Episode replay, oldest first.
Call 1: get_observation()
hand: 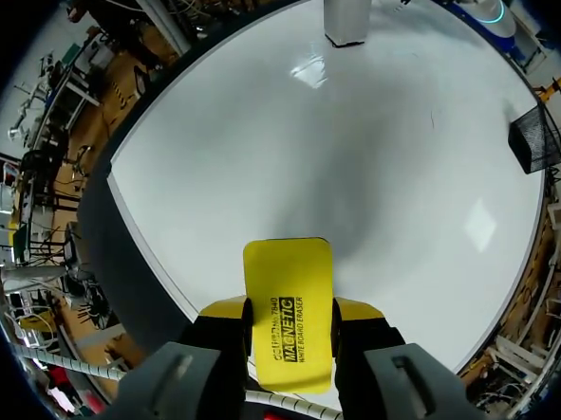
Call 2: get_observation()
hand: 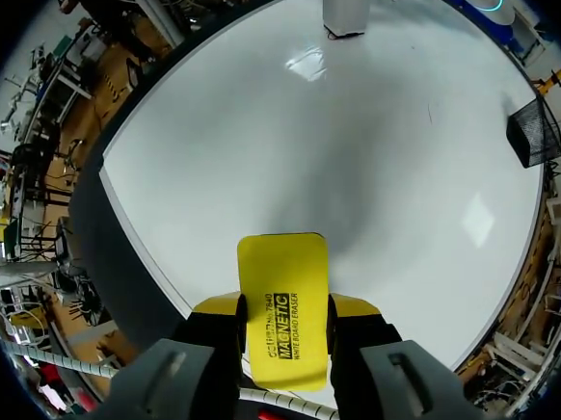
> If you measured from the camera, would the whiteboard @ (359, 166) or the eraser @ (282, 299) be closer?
eraser
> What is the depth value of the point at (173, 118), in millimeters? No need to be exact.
204
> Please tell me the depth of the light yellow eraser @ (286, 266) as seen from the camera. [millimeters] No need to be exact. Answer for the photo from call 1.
97
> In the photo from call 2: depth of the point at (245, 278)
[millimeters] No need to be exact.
98
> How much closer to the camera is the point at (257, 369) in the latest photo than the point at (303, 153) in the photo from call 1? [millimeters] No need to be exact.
91
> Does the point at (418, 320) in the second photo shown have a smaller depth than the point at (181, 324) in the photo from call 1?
Yes.
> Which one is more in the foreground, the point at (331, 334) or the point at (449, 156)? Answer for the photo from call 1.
point at (331, 334)
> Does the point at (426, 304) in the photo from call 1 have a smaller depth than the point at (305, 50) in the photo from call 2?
Yes.
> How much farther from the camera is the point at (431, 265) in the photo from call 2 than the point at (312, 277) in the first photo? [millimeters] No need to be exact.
57
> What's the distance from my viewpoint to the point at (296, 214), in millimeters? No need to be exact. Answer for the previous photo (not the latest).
175
